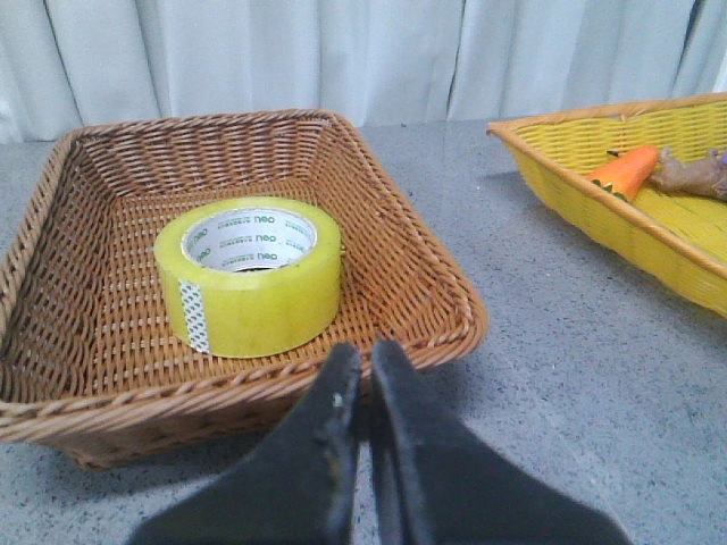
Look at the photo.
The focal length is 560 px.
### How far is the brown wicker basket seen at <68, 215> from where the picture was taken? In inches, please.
15.4in

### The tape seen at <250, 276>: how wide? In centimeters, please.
10.3cm

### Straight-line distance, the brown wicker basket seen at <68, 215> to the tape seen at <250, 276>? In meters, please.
0.171m

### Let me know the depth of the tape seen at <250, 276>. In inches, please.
12.0in

